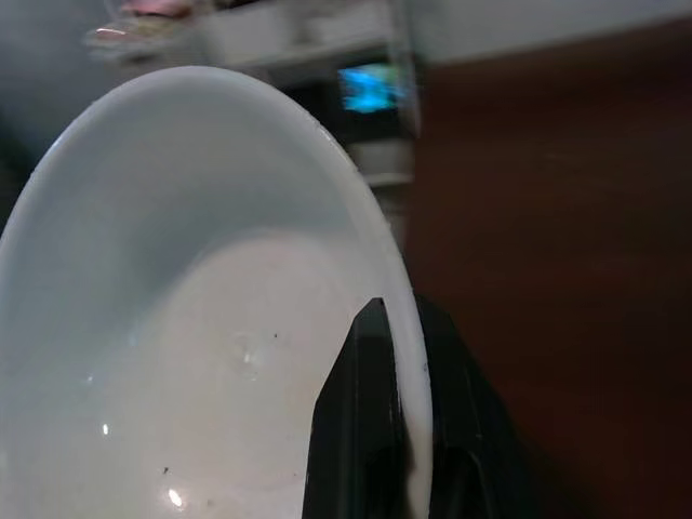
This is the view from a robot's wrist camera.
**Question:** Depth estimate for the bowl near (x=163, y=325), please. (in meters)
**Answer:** About 0.150 meters from the camera.

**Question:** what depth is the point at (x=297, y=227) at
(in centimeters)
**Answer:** It's about 12.3 centimeters away.

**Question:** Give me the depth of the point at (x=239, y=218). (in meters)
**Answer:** Depth: 0.134 meters.

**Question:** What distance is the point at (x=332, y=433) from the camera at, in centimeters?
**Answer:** About 6.5 centimeters from the camera.

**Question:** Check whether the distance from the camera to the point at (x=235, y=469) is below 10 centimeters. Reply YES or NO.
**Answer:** NO

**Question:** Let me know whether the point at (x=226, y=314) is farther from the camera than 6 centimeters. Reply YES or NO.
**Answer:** YES

